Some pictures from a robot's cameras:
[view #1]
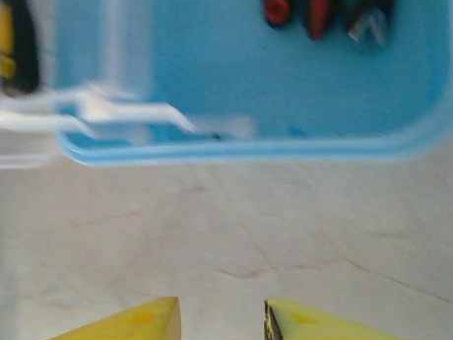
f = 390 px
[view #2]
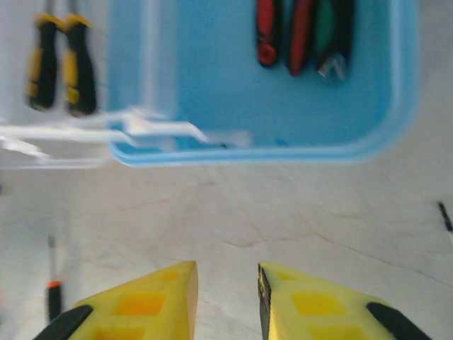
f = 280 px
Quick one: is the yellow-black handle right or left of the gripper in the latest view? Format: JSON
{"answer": "left"}
